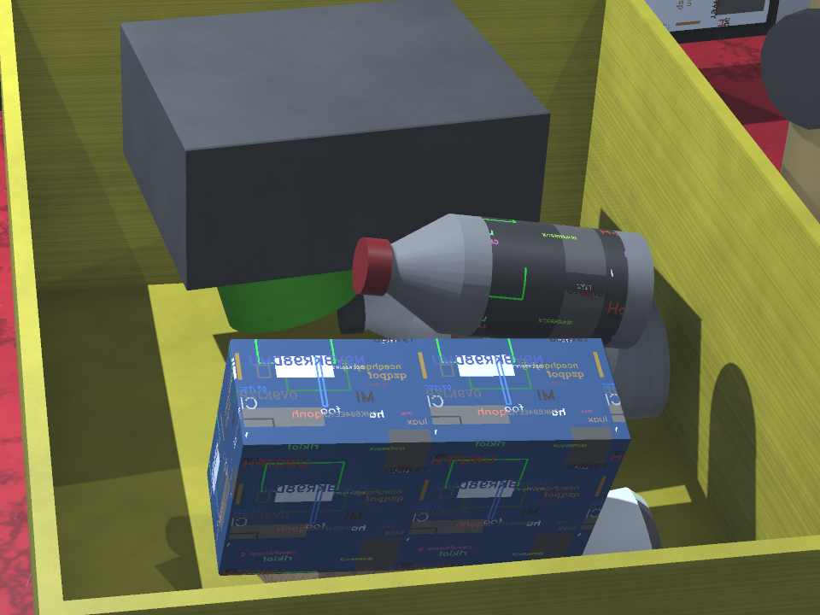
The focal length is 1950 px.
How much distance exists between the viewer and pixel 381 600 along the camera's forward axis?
2.375ft

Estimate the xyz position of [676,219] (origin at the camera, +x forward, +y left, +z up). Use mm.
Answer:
(1168, -160, 53)

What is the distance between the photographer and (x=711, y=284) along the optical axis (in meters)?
1.12

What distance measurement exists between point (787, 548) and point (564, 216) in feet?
2.04

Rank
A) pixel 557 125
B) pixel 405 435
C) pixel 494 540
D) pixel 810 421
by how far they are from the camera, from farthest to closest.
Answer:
pixel 557 125
pixel 810 421
pixel 494 540
pixel 405 435

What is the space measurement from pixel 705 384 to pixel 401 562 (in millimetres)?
292

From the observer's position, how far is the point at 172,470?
1140mm

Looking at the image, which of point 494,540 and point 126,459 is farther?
point 126,459

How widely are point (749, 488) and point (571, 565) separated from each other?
361mm

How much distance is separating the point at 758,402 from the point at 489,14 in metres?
0.35

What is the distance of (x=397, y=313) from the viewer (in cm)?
123.1

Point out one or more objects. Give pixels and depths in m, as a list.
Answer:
- box (321, 133): 1.039 m

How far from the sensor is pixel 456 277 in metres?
1.00

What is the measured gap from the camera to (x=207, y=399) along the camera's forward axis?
1.21 meters

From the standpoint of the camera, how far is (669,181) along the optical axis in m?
1.18

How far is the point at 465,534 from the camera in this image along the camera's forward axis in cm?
90.6

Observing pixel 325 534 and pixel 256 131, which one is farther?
pixel 256 131

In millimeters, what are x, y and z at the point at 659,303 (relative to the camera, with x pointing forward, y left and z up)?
(1207, -155, 2)
